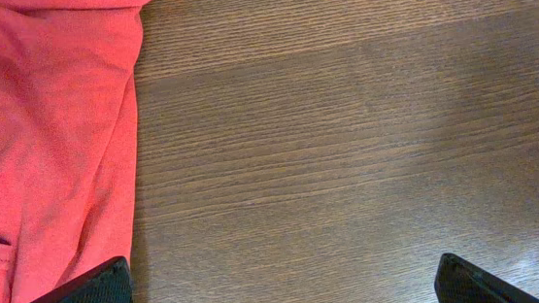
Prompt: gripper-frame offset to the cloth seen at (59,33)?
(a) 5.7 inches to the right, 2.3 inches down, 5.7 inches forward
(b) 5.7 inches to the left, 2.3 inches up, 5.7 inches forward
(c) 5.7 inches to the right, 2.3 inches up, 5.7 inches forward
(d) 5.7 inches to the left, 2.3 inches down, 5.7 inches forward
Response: (b) 5.7 inches to the left, 2.3 inches up, 5.7 inches forward

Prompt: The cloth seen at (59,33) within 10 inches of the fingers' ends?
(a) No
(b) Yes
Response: (b) Yes

